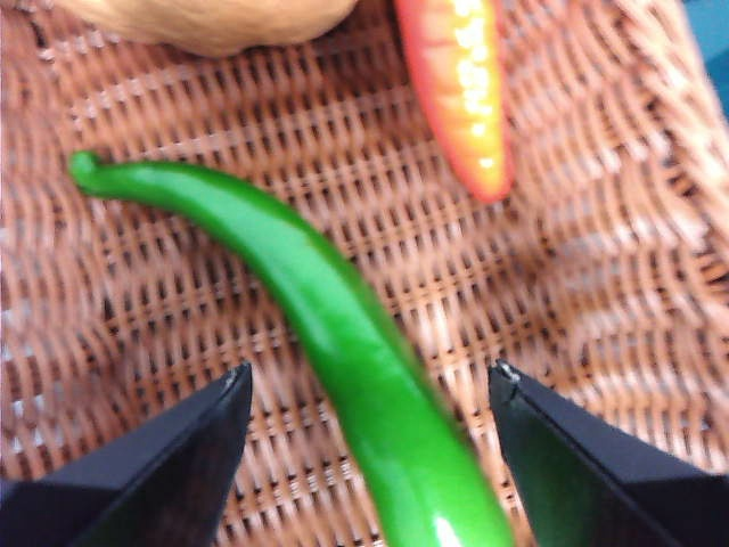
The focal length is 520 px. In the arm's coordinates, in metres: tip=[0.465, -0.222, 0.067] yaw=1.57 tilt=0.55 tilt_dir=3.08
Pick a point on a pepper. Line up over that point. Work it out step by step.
Pepper: at (332, 336)
Where the gripper would land: (375, 396)
Offset right in the picture ≈ -0.011 m
Offset up in the picture ≈ 0.015 m
Picture right, in the arm's axes = (cos(yaw), sin(yaw)) = (cos(1.57), sin(1.57)) = (0.001, 1.000)
Picture up, in the arm's axes = (-sin(yaw), cos(yaw)) = (-1.000, 0.001)
Move = offset right × picture right + offset up × picture up = -0.011 × (0.001, 1.000) + 0.015 × (-1.000, 0.001) = (-0.015, -0.011) m
Goal = tip + move = (0.465, -0.222) + (-0.015, -0.011) = (0.450, -0.233) m
Distance to move = √((-0.015)² + (-0.011)²) = 0.019 m
Lined up already (within 0.02 m)? 0.019 < 0.02, so yes
